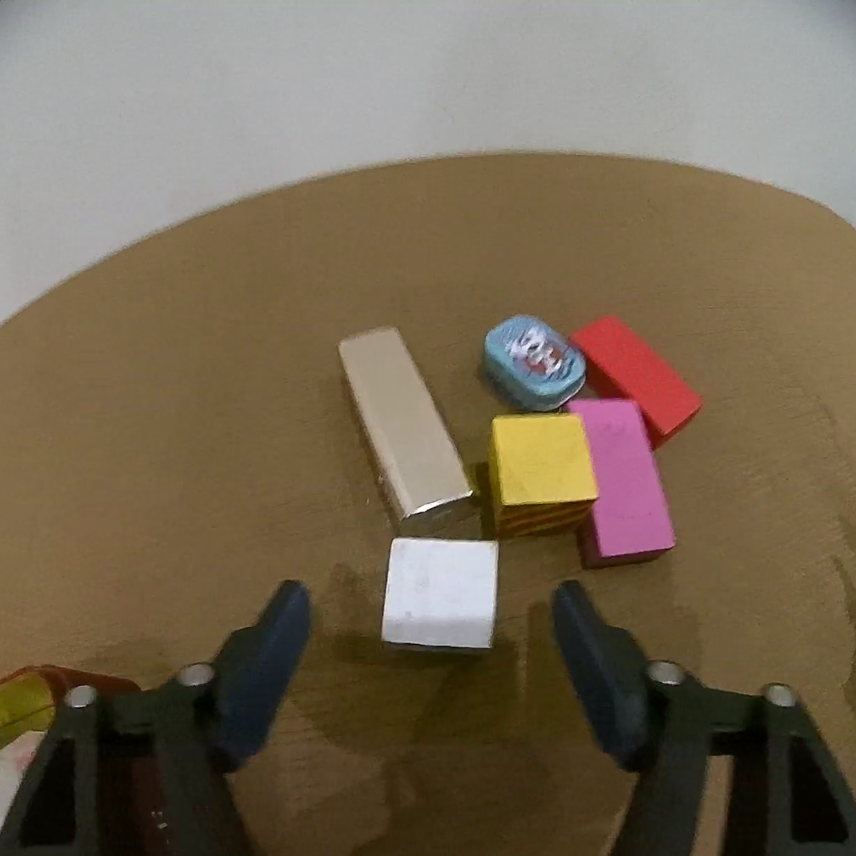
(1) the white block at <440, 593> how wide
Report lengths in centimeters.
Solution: approx. 2.9 cm
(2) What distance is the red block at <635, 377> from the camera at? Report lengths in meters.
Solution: approx. 0.156 m
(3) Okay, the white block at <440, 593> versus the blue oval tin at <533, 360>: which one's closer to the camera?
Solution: the white block
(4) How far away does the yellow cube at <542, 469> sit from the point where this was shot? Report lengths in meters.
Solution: approx. 0.125 m
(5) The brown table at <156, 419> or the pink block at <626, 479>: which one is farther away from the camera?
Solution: the brown table
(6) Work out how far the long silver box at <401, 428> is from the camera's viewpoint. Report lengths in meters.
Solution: approx. 0.147 m
